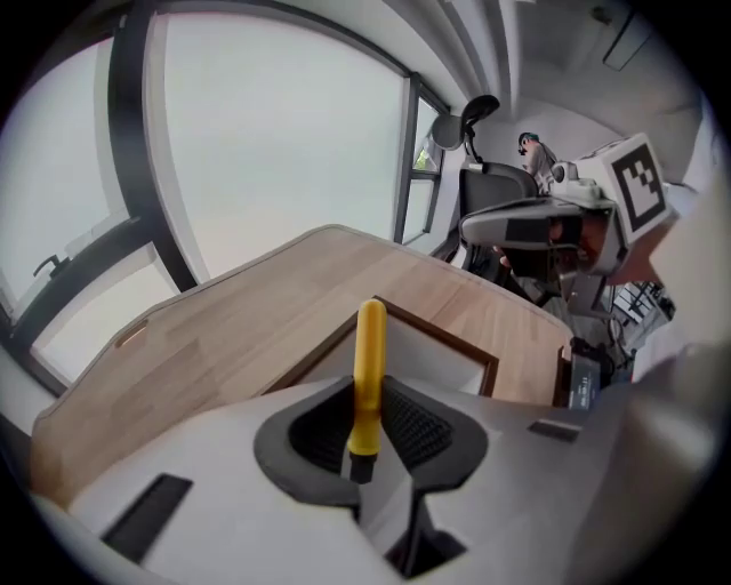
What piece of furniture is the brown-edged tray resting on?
The tray is on a wooden desk.
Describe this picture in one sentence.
A gripper holds a yellow object above a wooden desk with a shallow tray on it, in a room with large frosted windows, an office chair and a person in the background.
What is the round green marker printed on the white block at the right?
The marker is square, black and white.
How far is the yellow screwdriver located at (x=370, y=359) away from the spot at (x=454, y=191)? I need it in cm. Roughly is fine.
244cm
